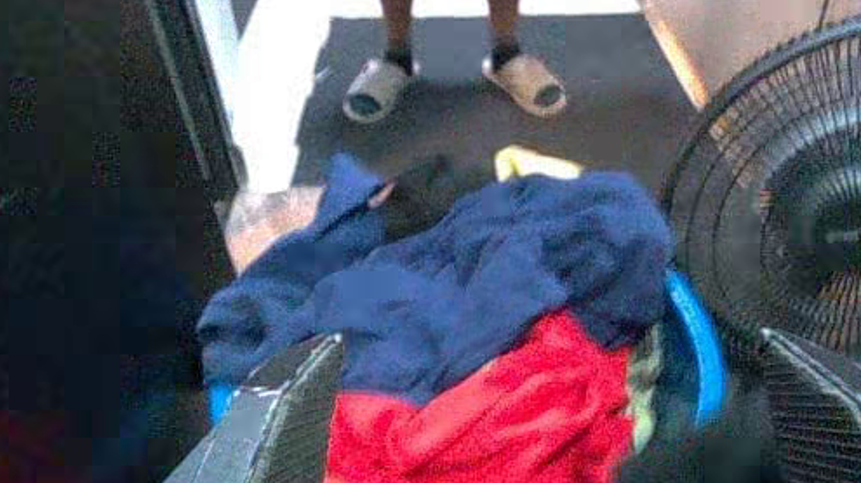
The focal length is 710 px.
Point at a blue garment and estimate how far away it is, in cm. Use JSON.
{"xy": [432, 304], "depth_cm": 41.5}
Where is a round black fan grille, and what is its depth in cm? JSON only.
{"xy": [839, 191], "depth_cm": 53.8}
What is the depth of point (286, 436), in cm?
8.7
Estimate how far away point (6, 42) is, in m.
0.264
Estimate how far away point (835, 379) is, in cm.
9.1
